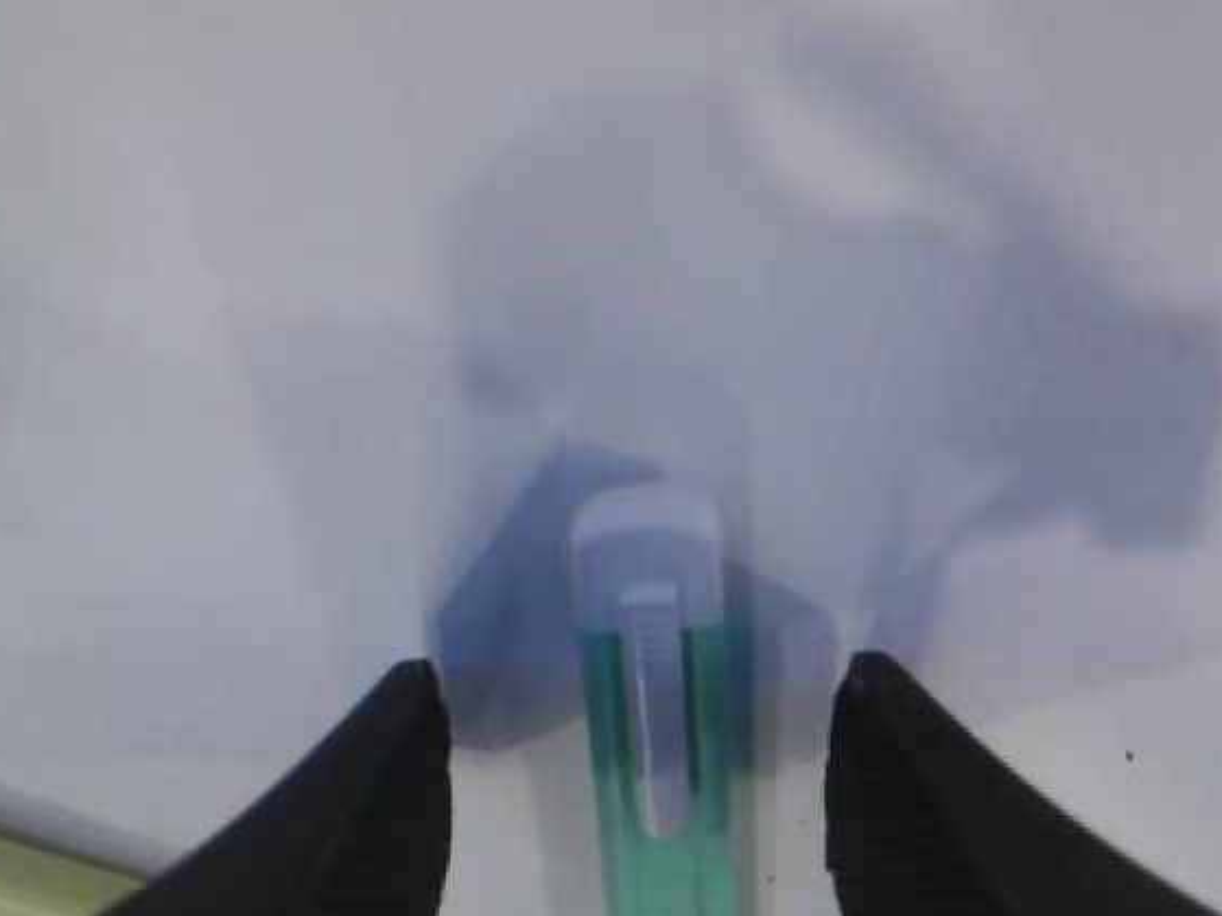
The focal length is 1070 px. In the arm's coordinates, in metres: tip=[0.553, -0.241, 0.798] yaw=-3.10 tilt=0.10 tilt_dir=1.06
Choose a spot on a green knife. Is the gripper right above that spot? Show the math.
Green knife: pixel (659, 855)
Spot straight below the gripper: (630, 689)
Gap right in the image: about 0.003 m
Gap up in the image: about -0.015 m
Image right, in the arm's axes = (cos(yaw), sin(yaw)) = (cos(-3.10), sin(-3.10)) = (-0.999, -0.042)
Image up, in the arm's axes = (-sin(yaw), cos(yaw)) = (0.042, -0.999)
Move = gap right * image right + gap up * image up = 0.003 * (-0.999, -0.042) + (-0.015) * (0.042, -0.999) = (-0.004, 0.015) m
Target = tip + move = (0.553, -0.241) + (-0.004, 0.015) = (0.549, -0.226) m
Distance to move = sqrt((-0.004)^2 + 0.015^2) = 0.016 m
Lined up (within 0.02 m)? 0.016 < 0.02, so yes
